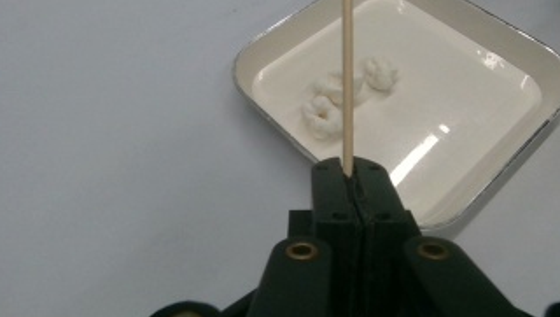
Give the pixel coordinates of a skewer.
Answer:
(347,55)

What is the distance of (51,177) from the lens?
0.682 ft

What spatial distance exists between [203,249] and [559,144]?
0.195m

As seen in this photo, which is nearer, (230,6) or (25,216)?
(25,216)

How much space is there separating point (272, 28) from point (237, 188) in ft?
0.326

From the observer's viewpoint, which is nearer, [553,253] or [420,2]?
[553,253]

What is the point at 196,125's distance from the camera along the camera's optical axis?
219 millimetres

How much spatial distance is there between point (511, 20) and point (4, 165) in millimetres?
324

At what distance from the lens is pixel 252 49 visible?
0.225m

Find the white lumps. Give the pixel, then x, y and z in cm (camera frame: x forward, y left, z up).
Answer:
[322,118], at (20.1, -2.3, 2.1)

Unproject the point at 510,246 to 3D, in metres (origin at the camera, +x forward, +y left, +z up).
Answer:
(0.169, -0.108, -0.041)

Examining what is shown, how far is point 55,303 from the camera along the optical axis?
0.173 m

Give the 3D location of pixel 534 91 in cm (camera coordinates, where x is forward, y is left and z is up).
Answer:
(21.2, -14.9, 3.9)

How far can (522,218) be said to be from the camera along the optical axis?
17.5cm

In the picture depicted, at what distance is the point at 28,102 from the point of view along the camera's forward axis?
0.780 feet

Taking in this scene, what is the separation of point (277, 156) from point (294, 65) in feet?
0.215

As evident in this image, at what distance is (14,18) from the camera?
0.280m

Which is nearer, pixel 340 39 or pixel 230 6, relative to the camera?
pixel 340 39

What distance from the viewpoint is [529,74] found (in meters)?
0.217
